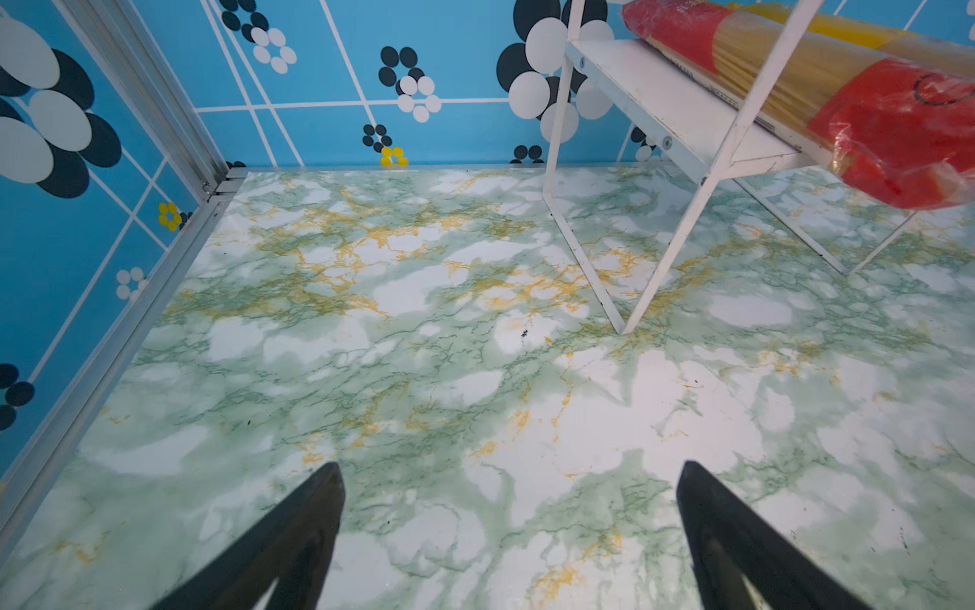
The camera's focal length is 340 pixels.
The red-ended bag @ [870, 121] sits 10 inches from the gripper's fingertips.
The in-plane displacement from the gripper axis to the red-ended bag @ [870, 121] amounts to 8 inches to the right and 3 inches up.
